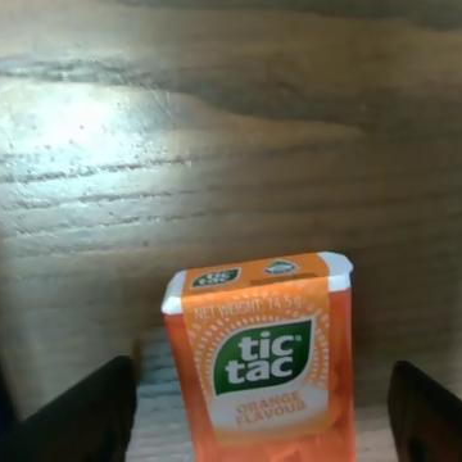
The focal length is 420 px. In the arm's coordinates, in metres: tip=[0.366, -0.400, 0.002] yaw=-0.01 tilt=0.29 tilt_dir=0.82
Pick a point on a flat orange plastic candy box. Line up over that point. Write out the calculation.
Flat orange plastic candy box: pixel (263, 359)
Where the gripper would land: (255, 386)
Gap right in the picture: about 0.000 m
Gap up in the picture: about 0.014 m
Picture right, in the arm's axes = (cos(yaw), sin(yaw)) = (cos(-0.01), sin(-0.01)) = (1.000, -0.010)
Picture up, in the arm's axes = (-sin(yaw), cos(yaw)) = (0.010, 1.000)
Move = gap right * picture right + gap up * picture up = 0.000 * (1.000, -0.010) + 0.014 * (0.010, 1.000) = (0.000, 0.014) m
New position = tip + move = (0.366, -0.400) + (0.000, 0.014) = (0.366, -0.386) m
Length of the move = sqrt(0.000^2 + 0.014^2) = 0.014 m
Lined up before moving (within 0.02 m)? 0.014 < 0.02, so yes
